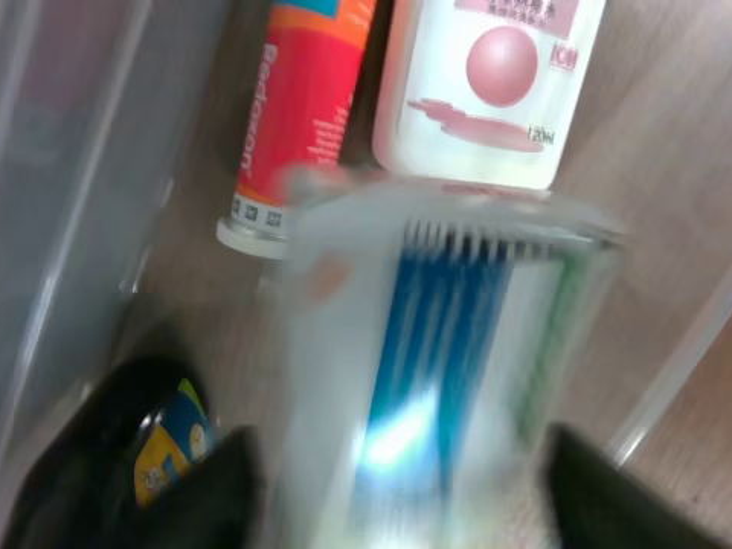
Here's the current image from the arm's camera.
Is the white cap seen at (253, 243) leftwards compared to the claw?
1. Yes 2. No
1. Yes
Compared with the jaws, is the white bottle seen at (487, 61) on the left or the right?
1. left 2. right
2. right
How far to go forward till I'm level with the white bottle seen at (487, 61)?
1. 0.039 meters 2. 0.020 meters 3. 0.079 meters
3. 0.079 meters
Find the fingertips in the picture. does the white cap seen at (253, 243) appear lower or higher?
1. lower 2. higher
2. higher
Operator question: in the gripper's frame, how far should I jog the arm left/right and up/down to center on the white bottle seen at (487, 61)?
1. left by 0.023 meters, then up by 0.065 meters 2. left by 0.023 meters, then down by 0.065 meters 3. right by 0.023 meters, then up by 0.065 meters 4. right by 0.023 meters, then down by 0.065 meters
3. right by 0.023 meters, then up by 0.065 meters
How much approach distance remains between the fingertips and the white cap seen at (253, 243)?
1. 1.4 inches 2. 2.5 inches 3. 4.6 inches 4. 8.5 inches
2. 2.5 inches
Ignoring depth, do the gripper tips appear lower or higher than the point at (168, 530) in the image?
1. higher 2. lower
1. higher
